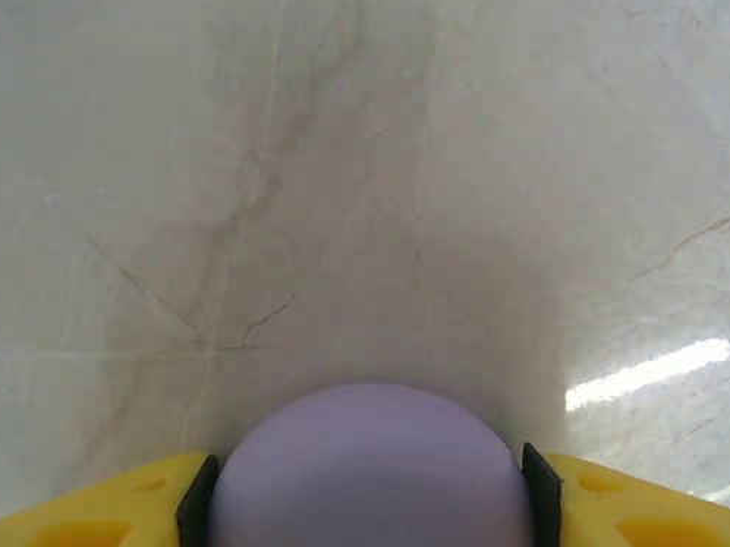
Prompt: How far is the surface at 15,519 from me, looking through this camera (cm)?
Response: 6.9 cm

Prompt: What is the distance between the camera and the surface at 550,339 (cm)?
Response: 9.1 cm

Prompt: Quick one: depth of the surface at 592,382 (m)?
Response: 0.094 m

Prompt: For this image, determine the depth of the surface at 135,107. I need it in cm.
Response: 7.6 cm

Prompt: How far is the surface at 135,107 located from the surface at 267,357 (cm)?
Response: 4.0 cm

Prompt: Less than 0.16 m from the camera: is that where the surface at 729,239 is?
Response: yep

